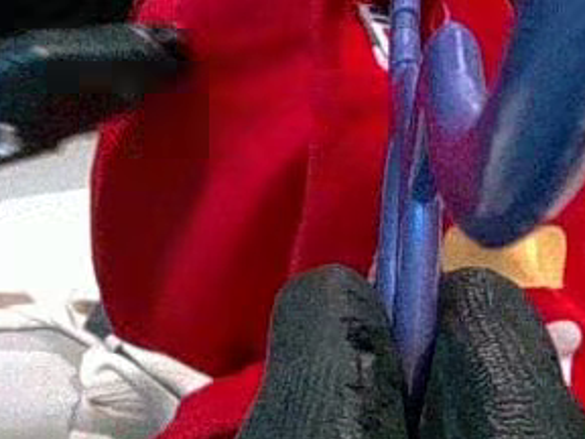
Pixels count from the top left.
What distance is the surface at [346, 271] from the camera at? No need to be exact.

8 cm

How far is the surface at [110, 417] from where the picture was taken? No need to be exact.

42 cm

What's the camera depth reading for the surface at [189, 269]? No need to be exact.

23 cm

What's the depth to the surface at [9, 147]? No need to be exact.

21 cm

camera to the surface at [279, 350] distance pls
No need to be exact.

7 cm

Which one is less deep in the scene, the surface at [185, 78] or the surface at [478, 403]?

The surface at [478, 403]

